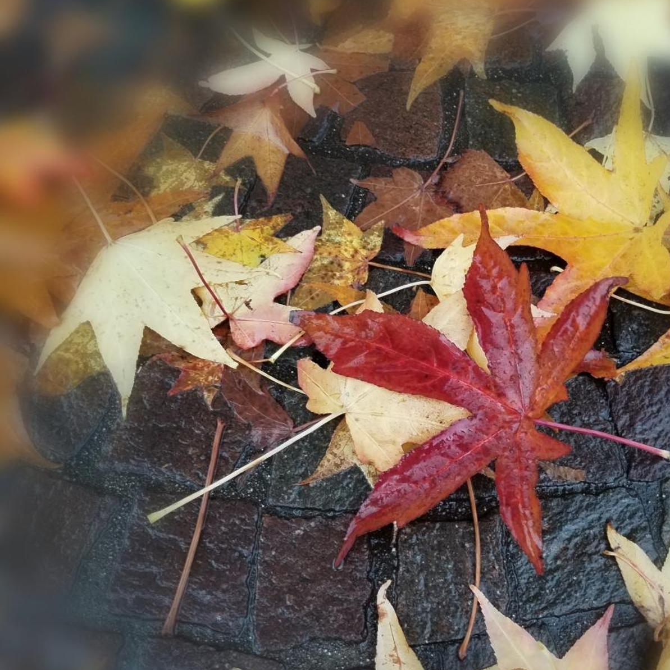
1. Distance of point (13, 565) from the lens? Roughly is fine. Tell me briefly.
Estimated at 32 cm.
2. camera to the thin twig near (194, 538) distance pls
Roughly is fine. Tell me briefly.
Maybe 34 cm.
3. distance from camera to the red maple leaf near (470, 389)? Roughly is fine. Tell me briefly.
Roughly 32 cm.
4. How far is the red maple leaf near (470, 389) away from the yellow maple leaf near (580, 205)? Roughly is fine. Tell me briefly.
Around 10 cm, point to point.
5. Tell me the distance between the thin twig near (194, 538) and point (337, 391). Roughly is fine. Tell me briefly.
The distance is about 8 cm.
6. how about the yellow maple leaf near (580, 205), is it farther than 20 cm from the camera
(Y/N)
Y
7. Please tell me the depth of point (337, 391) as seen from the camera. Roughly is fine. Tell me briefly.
34 cm.
